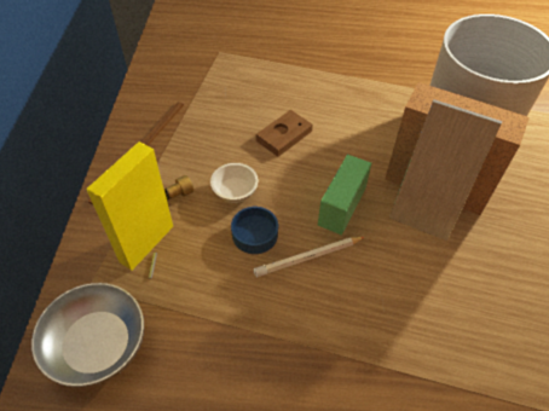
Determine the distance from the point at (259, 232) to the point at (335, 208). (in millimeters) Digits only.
98
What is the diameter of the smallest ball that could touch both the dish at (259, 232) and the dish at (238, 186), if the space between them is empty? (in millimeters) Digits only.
14
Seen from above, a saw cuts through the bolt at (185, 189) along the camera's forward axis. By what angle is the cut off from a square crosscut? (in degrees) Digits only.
34
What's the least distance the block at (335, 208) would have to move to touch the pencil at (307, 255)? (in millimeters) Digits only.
9
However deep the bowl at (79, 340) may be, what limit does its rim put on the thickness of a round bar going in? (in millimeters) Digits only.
107
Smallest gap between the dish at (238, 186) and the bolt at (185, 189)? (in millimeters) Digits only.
23
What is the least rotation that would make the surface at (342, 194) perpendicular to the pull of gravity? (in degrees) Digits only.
0
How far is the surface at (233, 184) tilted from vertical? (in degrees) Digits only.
88
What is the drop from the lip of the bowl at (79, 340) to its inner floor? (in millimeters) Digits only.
26
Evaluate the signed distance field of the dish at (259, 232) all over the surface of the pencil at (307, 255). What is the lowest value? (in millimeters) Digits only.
20
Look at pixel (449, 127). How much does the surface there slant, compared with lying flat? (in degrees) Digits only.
68
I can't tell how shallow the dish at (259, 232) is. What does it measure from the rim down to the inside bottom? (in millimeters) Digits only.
15
